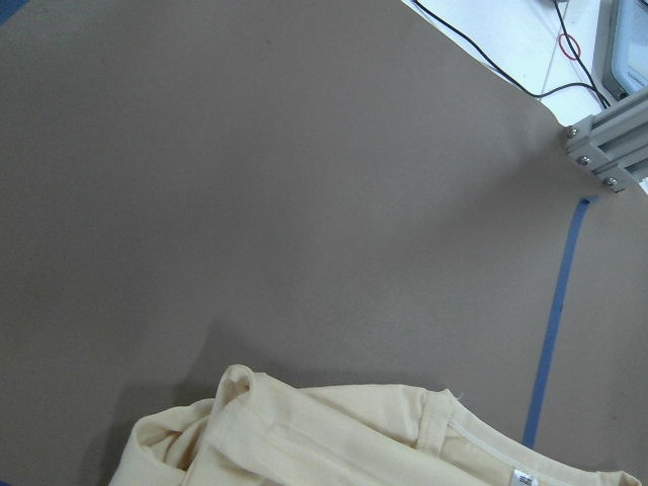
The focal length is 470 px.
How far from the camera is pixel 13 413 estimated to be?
202 mm

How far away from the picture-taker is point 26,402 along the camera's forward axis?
206 millimetres

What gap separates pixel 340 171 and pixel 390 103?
0.075m

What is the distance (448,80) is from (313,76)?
120mm

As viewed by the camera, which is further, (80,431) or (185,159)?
(185,159)

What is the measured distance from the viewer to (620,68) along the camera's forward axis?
0.642 metres

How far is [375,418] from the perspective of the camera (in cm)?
26.6

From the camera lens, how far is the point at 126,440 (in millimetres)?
217

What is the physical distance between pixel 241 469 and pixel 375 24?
0.317m

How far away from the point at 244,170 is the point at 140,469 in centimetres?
16.5

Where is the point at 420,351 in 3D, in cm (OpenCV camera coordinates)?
(6.0, 6.6, 29.3)

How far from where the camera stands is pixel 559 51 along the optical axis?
0.642 meters

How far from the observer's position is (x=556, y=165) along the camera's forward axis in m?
0.396

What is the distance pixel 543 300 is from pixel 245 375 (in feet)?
0.753

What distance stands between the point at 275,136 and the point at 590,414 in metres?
0.293

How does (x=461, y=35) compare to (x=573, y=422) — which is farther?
(x=461, y=35)

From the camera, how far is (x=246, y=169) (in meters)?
0.281

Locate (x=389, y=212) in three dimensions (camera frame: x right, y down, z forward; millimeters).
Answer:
(43, -23, 315)

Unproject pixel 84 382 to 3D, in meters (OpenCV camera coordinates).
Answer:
(-0.111, 0.063, 0.217)

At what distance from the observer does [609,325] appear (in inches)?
14.51

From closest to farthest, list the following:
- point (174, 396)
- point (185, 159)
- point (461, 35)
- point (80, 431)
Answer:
1. point (80, 431)
2. point (174, 396)
3. point (185, 159)
4. point (461, 35)

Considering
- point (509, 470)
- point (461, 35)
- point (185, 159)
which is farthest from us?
point (461, 35)

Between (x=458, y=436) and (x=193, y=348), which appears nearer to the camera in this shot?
(x=193, y=348)
